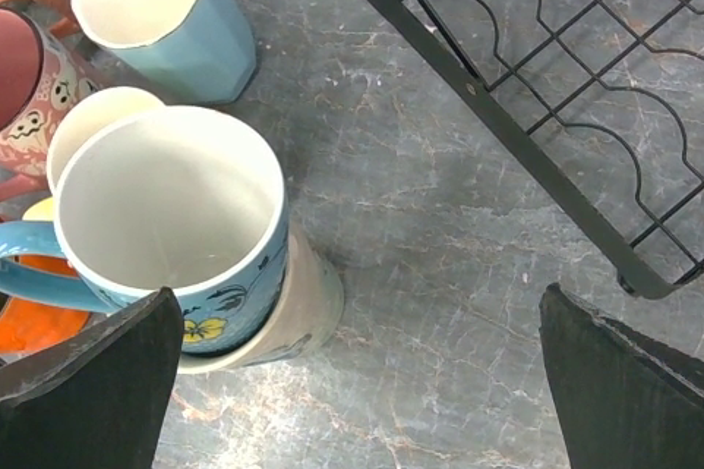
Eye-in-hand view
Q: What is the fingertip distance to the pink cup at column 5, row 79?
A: 31.0 cm
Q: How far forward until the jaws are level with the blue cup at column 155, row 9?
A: 24.0 cm
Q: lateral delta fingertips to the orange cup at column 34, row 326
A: left by 20.6 cm
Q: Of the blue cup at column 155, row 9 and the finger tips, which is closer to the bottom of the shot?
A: the finger tips
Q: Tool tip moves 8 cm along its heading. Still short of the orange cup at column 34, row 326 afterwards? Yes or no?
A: yes
